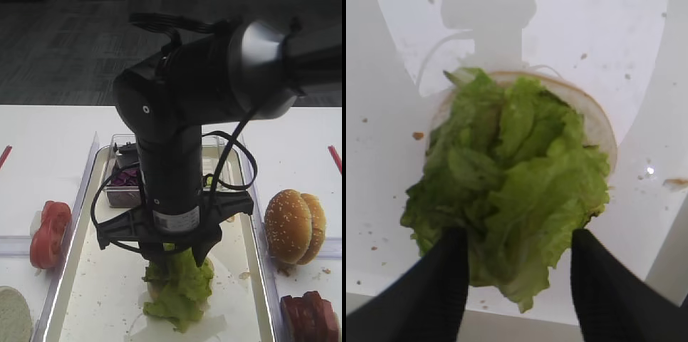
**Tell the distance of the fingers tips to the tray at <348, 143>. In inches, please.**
approximately 4 in

